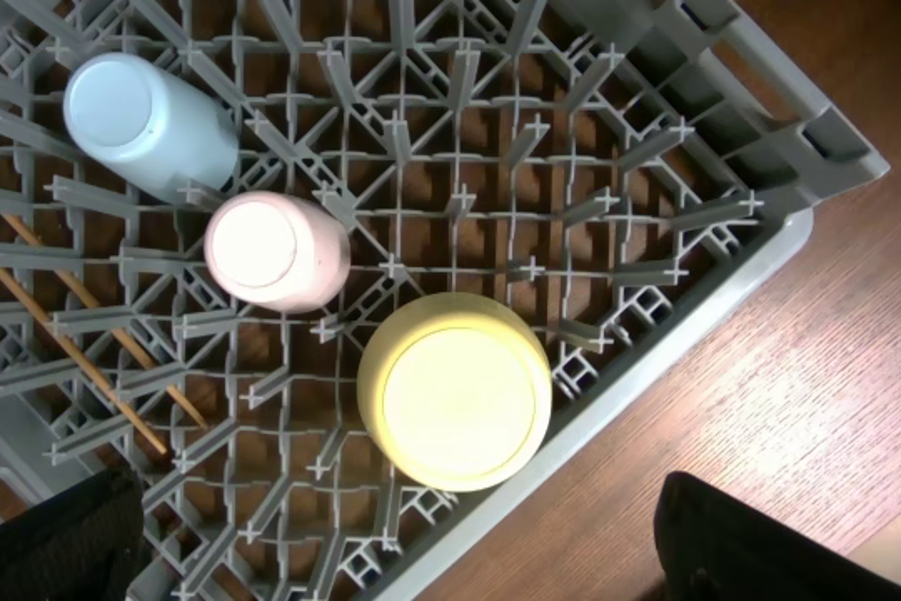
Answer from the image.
Which way is the rack at <703, 199> from the gripper, left or right? Reply in plain English. With the gripper as reference, the rack at <703, 199> sits to the right.
How far does the arm still need to advance before the fingertips are even with the rack at <703, 199>? Roughly is fine. Reply in plain English. Depth-wise, along the approach, the rack at <703, 199> lies in front of the fingers by 12 inches.
